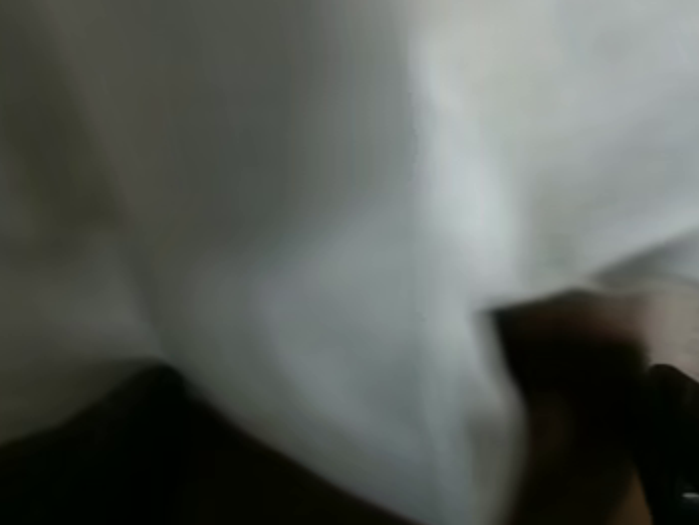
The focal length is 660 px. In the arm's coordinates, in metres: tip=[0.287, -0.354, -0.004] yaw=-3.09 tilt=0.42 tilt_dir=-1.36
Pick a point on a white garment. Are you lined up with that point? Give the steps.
White garment: pixel (254, 81)
Where the gripper would land: (406, 401)
Error right in the image ≈ -0.021 m
Error up in the image ≈ 0.046 m
Image right, in the arm's axes = (cos(yaw), sin(yaw)) = (cos(-3.09), sin(-3.09)) = (-0.999, -0.052)
Image up, in the arm's axes = (-sin(yaw), cos(yaw)) = (0.052, -0.999)
Move = error right × image right + error up × image up = -0.021 × (-0.999, -0.052) + 0.046 × (0.052, -0.999) = (0.023, -0.045) m
New position = tip + move = (0.287, -0.354) + (0.023, -0.045) = (0.310, -0.399) m
Distance to move = √(0.023² + (-0.045)²) = 0.051 m
Lined up (within 0.02 m)? 0.051 ≥ 0.02, so no
